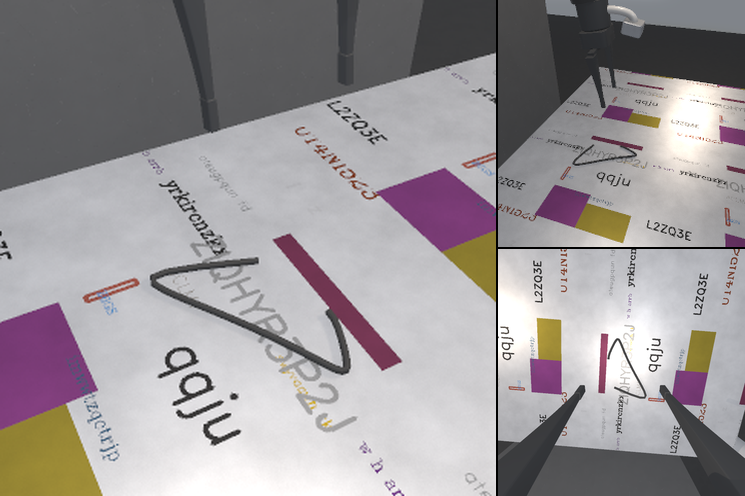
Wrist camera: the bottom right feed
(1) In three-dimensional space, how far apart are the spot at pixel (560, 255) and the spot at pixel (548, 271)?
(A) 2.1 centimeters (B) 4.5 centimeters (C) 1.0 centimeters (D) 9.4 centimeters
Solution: B
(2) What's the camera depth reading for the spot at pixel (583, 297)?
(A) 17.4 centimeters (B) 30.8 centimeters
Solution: B
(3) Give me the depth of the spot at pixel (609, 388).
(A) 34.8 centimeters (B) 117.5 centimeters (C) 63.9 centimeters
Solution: A
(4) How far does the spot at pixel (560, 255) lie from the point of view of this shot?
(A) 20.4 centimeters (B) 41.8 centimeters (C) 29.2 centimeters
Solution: C
